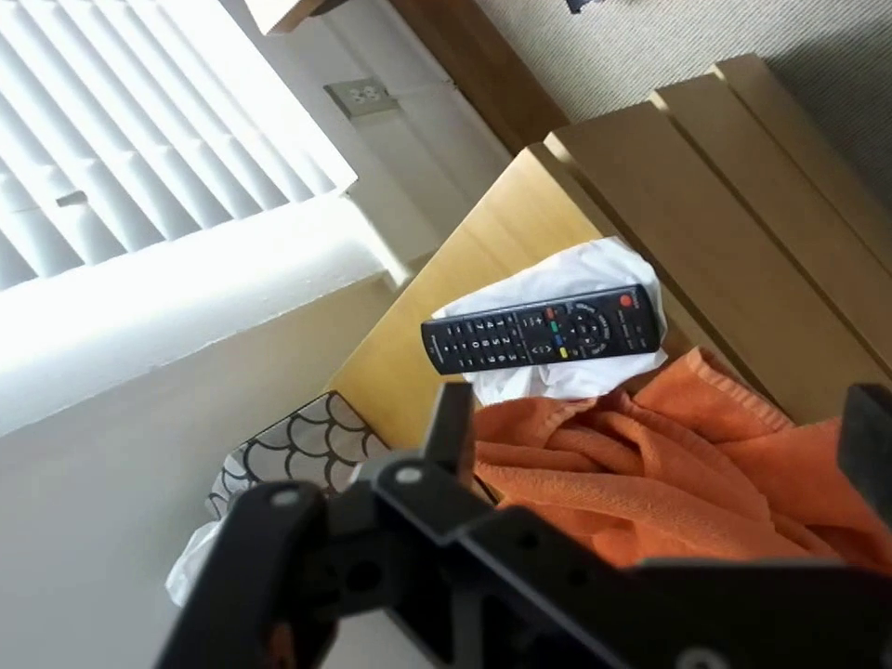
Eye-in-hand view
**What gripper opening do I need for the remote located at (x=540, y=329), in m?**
Something like 0.051 meters.

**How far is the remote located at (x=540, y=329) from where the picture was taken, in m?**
Estimated at 0.514 meters.

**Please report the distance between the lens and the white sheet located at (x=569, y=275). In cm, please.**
About 49.7 centimeters.

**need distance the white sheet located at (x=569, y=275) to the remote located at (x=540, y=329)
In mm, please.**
Looks like 47 millimeters.

